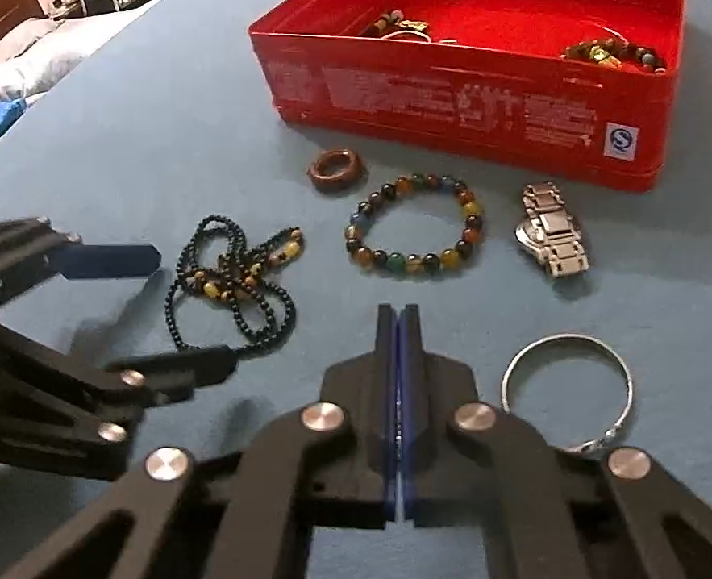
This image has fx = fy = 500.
Input: Distance from camera to the red tin box seen at (476,108) minus distance to the point at (527,407): what is it? In mm, please. No need to be exact.
Output: about 53mm
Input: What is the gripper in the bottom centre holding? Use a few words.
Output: Nothing, its jaws are closed.
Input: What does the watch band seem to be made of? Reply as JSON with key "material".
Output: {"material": "metal"}
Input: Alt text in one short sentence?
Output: Robot grippers reach over jewelry on a blue surface, with a red box behind.
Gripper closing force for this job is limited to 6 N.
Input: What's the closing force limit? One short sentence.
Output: The closing force limit is 6 N.
